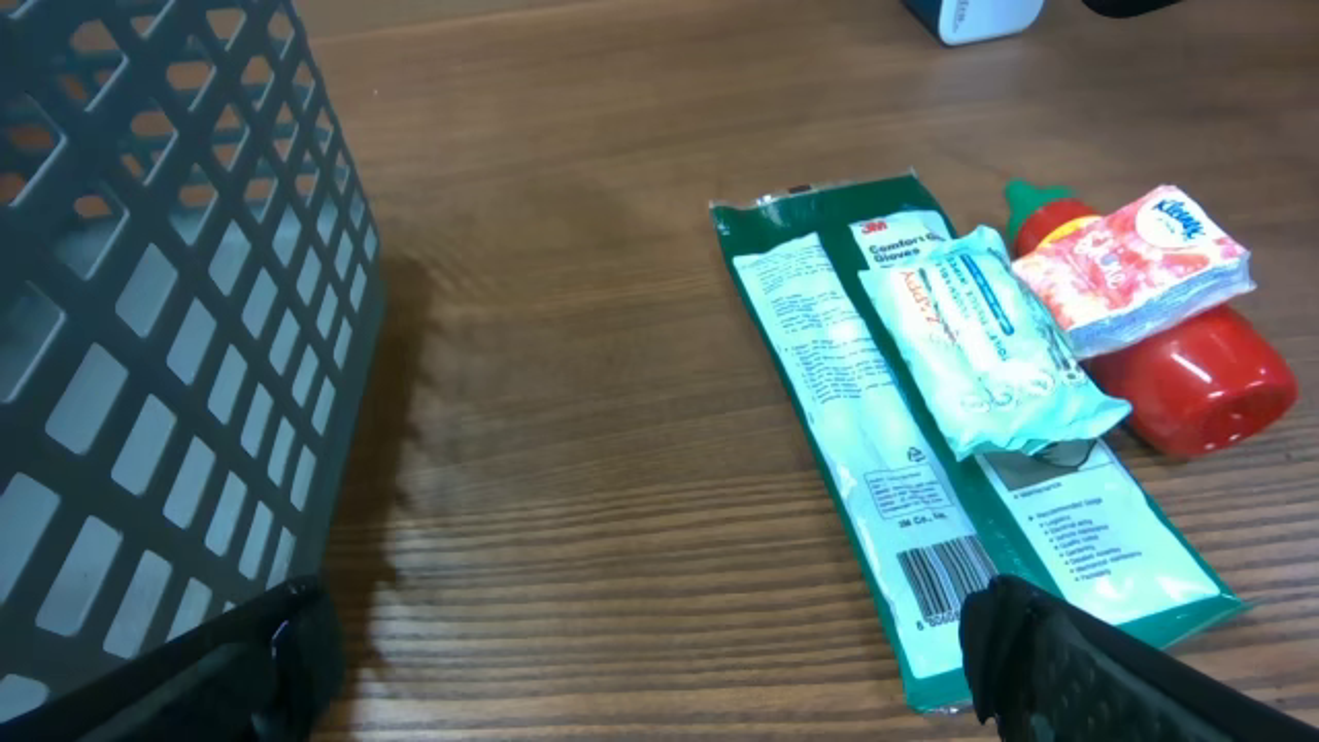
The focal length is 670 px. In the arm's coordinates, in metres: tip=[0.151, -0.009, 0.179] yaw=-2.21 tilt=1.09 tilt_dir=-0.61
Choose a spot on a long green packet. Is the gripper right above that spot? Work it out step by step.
Long green packet: pixel (1045, 516)
Going straight down, the gripper lands: below the picture
Gap right in the picture ~ 0.153 m
Gap up in the picture ~ 0.089 m
Picture right, in the arm's axes = (cos(yaw), sin(yaw)) = (cos(-2.21), sin(-2.21)) = (-0.597, -0.803)
Picture up, in the arm's axes = (-sin(yaw), cos(yaw)) = (0.803, -0.597)
Move = gap right * picture right + gap up * picture up = 0.153 * (-0.597, -0.803) + 0.089 * (0.803, -0.597) = (-0.020, -0.176) m
Goal = tip + move = (0.151, -0.009) + (-0.020, -0.176) = (0.131, -0.185) m
Length of the move = sqrt((-0.020)**2 + (-0.176)**2) = 0.177 m
Lined up (within 0.02 m)? 0.177 >= 0.02, so no
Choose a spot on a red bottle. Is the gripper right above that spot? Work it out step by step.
Red bottle: pixel (1202, 378)
Going straight down, the gripper lands: below the picture
Gap right in the picture ~ 0.215 m
Gap up in the picture ~ 0.131 m
Picture right, in the arm's axes = (cos(yaw), sin(yaw)) = (cos(-2.21), sin(-2.21)) = (-0.597, -0.803)
Picture up, in the arm's axes = (-sin(yaw), cos(yaw)) = (0.803, -0.597)
Move = gap right * picture right + gap up * picture up = 0.215 * (-0.597, -0.803) + 0.131 * (0.803, -0.597) = (-0.023, -0.251) m
Goal = tip + move = (0.151, -0.009) + (-0.023, -0.251) = (0.128, -0.260) m
Length of the move = sqrt((-0.023)**2 + (-0.251)**2) = 0.252 m
Lined up (within 0.02 m)? 0.252 >= 0.02, so no
